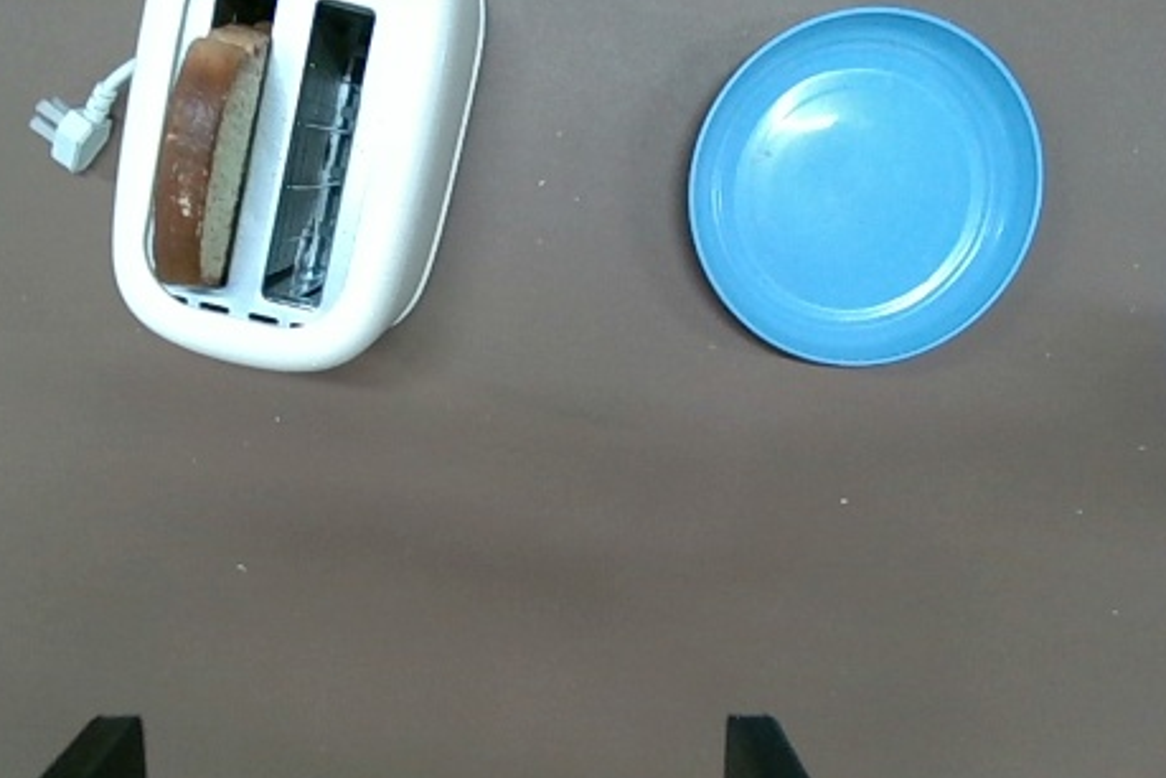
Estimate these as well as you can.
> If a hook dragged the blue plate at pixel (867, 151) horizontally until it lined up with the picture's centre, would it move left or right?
left
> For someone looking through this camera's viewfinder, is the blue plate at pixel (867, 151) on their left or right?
right
